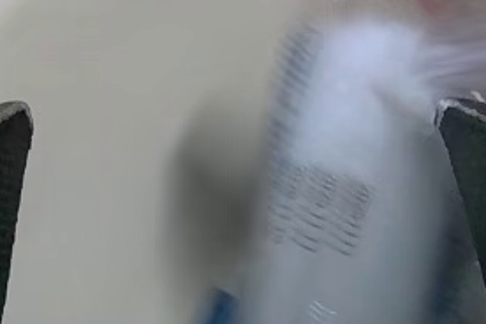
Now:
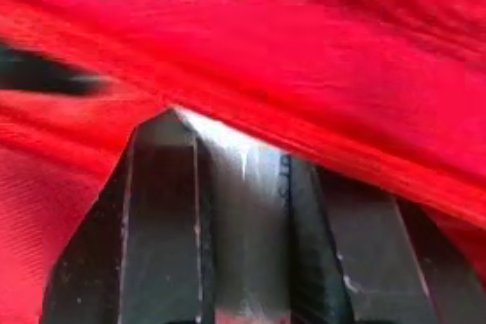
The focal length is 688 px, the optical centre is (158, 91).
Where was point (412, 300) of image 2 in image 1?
on the gripper
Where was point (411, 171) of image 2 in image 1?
moved
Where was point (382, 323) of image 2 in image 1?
on the gripper
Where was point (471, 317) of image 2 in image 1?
on the gripper
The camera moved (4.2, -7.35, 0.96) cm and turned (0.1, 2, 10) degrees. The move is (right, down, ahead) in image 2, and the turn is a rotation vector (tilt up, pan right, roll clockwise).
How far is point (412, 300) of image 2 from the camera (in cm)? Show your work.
Same point in image 1: it moves with the camera, so can't triangulate
Estimated depth ≈ 6.0 cm
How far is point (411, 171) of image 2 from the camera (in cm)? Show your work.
Same point in image 1: it moved, so can't triangulate
Estimated depth ≈ 7.1 cm
